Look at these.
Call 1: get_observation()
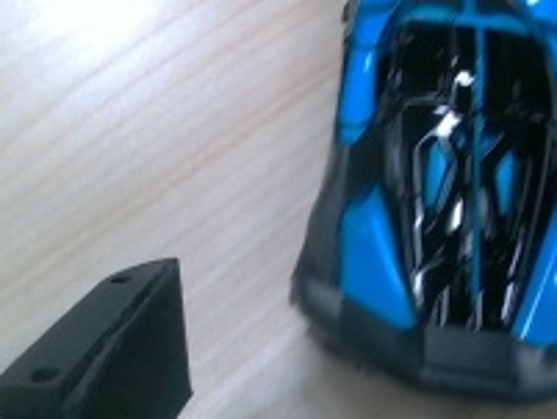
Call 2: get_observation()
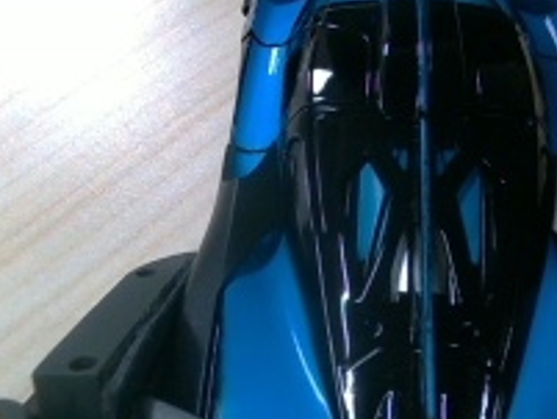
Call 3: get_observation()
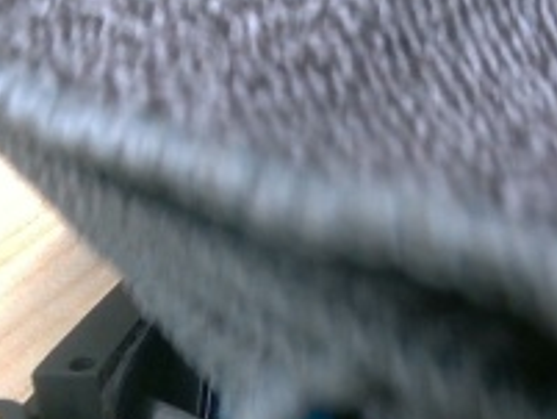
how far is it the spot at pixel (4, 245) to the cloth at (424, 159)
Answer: Looks like 3.8 inches.
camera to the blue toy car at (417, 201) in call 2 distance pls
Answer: About 2.9 inches from the camera.
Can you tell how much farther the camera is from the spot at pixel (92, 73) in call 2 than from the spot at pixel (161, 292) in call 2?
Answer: Approximately 2.7 inches.
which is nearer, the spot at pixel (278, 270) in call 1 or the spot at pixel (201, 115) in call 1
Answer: Closer: the spot at pixel (278, 270) in call 1
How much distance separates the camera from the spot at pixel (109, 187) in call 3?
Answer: I'd estimate 2.5 inches.
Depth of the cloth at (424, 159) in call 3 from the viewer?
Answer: The camera is 2.3 inches from the cloth at (424, 159) in call 3.
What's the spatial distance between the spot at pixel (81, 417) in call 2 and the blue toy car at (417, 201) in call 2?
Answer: 1.8 inches or so.
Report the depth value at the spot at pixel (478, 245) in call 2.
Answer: About 2.8 inches from the camera.
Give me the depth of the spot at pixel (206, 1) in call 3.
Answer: Maybe 2.8 inches.
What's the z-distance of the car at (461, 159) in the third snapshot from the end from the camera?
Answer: 5.0 inches, roughly.
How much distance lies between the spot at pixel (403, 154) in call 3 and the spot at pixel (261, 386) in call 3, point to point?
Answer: That's roughly 1.1 inches.
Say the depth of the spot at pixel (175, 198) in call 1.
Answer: Its depth is about 6.4 inches.
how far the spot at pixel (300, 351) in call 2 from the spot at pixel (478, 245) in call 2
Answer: Roughly 1.0 inches.
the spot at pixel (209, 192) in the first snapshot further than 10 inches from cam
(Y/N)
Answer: N
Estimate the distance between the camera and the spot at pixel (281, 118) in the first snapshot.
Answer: Somewhere near 6.9 inches.
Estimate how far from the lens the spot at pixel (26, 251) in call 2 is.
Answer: Its depth is about 4.9 inches.
